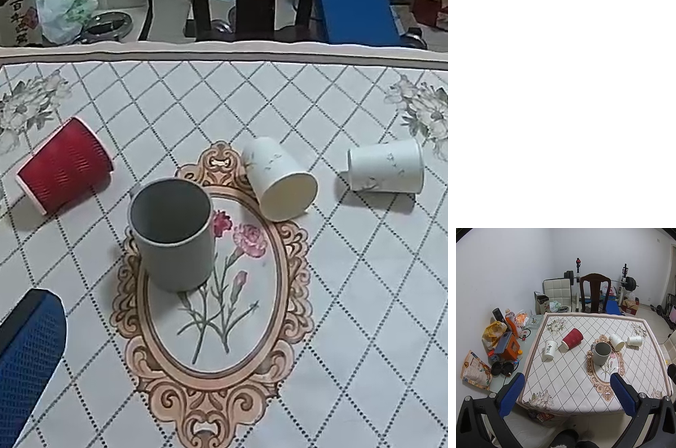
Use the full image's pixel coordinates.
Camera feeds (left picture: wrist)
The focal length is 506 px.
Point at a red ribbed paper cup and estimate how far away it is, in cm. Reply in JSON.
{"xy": [65, 165], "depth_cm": 56.6}
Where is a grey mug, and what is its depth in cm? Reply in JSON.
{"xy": [173, 223], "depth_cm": 52.2}
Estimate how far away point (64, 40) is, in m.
1.345
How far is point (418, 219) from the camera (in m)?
0.613
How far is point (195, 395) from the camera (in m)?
0.448
